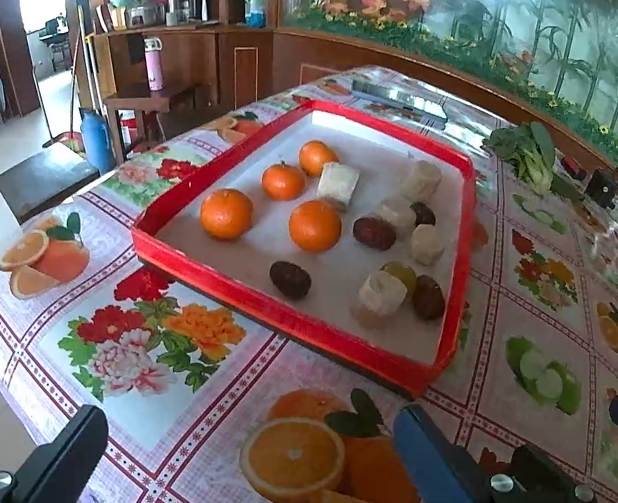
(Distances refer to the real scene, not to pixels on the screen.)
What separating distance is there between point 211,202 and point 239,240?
0.109 ft

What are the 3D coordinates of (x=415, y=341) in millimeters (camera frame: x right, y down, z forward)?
(66, 52, 197)

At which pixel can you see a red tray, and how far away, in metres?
(293, 316), 0.167 metres

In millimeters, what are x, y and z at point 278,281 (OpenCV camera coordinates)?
(-18, 17, 200)

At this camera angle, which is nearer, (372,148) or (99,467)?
(99,467)

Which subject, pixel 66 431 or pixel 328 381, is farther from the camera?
pixel 328 381

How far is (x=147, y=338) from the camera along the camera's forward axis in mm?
168

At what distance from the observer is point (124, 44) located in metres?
1.55

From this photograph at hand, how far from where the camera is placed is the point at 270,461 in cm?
13.1

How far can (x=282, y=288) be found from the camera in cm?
20.0

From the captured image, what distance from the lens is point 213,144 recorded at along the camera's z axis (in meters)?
0.33

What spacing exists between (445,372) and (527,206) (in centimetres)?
29.5

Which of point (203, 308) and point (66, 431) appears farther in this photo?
point (203, 308)

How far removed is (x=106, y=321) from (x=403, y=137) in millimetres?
353

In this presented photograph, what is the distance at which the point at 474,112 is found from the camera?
607 millimetres

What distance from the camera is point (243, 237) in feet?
0.78

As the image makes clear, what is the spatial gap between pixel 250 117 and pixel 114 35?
71.66 inches

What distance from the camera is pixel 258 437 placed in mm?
139
